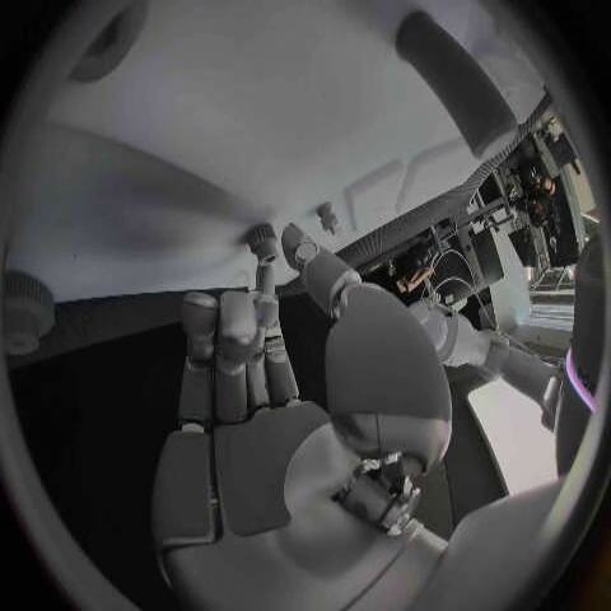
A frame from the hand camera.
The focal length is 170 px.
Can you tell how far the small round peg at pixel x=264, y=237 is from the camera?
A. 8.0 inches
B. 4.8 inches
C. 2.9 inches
B
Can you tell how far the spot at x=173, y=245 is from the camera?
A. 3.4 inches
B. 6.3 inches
A
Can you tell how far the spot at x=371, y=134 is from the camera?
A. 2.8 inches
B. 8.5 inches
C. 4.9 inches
A
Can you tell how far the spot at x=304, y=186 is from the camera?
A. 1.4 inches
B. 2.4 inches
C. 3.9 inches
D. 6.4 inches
C
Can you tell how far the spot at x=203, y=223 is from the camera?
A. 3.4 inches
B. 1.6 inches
A
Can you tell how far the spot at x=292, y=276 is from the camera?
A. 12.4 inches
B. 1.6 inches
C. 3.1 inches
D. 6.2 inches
A
